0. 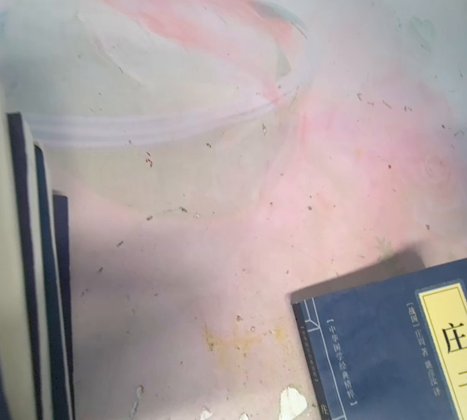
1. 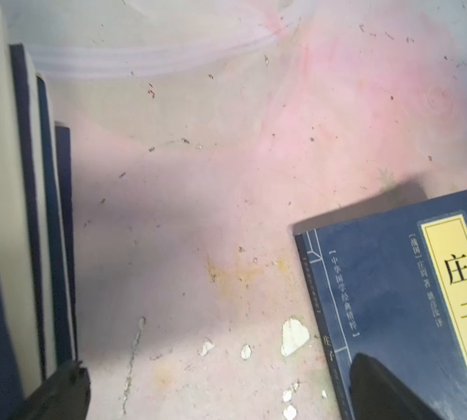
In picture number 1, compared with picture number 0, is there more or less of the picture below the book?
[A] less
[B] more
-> [B] more
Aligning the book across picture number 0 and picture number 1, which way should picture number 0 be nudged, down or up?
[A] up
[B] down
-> [A] up
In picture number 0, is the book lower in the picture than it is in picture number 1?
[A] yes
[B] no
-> [A] yes
